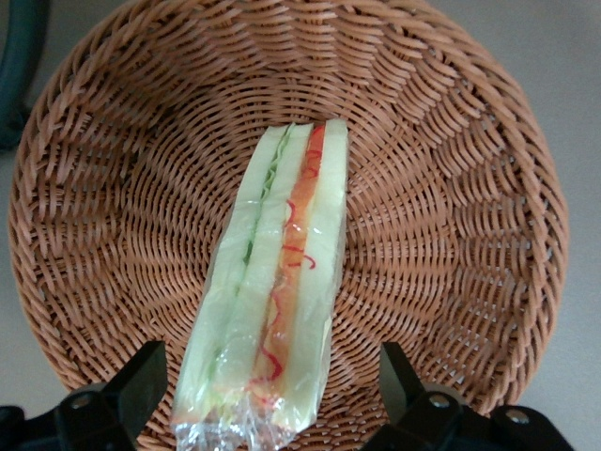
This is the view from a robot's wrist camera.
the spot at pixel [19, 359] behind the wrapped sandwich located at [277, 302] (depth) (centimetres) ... 15
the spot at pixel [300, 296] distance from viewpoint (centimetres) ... 14
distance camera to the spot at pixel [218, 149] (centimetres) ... 22
